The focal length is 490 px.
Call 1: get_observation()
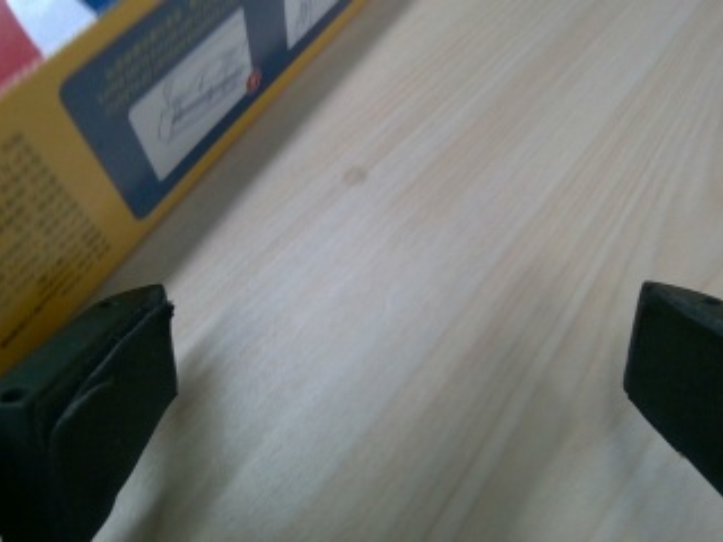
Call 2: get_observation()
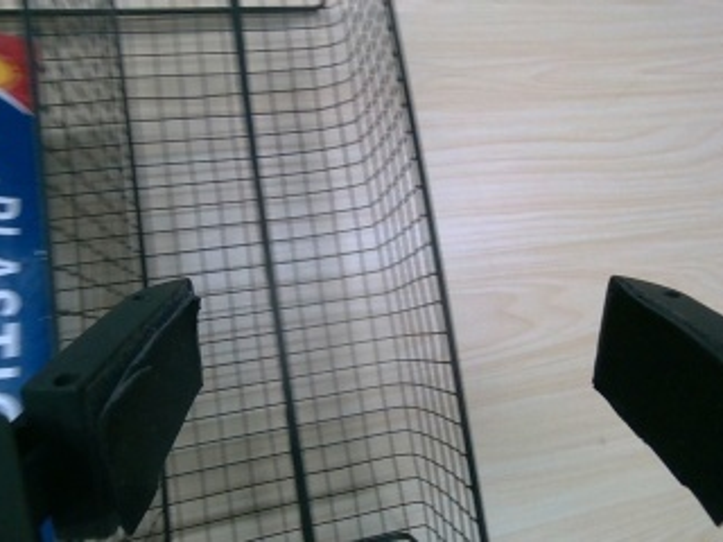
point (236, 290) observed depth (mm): 301
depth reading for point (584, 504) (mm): 331
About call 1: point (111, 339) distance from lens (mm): 70
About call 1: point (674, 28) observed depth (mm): 175
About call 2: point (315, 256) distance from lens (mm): 315
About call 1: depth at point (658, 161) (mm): 148
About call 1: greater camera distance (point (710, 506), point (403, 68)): point (403, 68)
